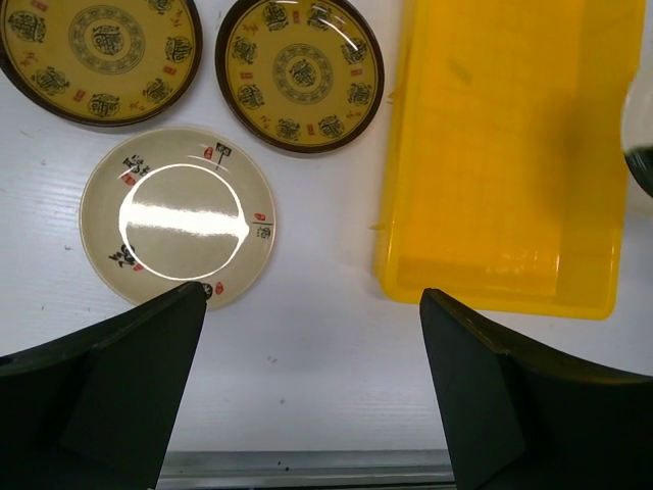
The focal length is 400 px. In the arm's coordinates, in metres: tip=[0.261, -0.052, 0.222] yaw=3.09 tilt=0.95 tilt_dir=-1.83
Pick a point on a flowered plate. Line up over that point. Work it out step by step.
Flowered plate: at (178, 204)
Going straight down, the gripper lands at: (252, 275)
Offset right in the image ≈ -0.062 m
Offset up in the image ≈ 0.060 m
Image right, in the arm's axes = (cos(yaw), sin(yaw)) = (cos(3.09), sin(3.09)) = (-0.999, 0.052)
Image up, in the arm's axes = (-sin(yaw), cos(yaw)) = (-0.052, -0.999)
Move = offset right · image right + offset up · image up = -0.062 · (-0.999, 0.052) + 0.060 · (-0.052, -0.999) = (0.059, -0.063) m
Target = tip + move = (0.261, -0.052) + (0.059, -0.063) = (0.320, -0.115) m
Length of the move = √(0.059² + (-0.063)²) = 0.086 m
Lined up before moving (within 0.02 m)? 0.086 ≥ 0.02, so no
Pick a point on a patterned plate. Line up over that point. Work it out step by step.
Patterned plate: at (300, 61)
Going straight down, the gripper lands at: (252, 275)
Offset right in the image ≈ 0.039 m
Offset up in the image ≈ 0.193 m
Image right, in the arm's axes = (cos(yaw), sin(yaw)) = (cos(3.09), sin(3.09)) = (-0.999, 0.052)
Image up, in the arm's axes = (-sin(yaw), cos(yaw)) = (-0.052, -0.999)
Move = offset right · image right + offset up · image up = 0.039 · (-0.999, 0.052) + 0.193 · (-0.052, -0.999) = (-0.049, -0.191) m
Target = tip + move = (0.261, -0.052) + (-0.049, -0.191) = (0.212, -0.243) m
Length of the move = √((-0.049)² + (-0.191)²) = 0.197 m
Lined up before moving (within 0.02 m)? 0.197 ≥ 0.02, so no
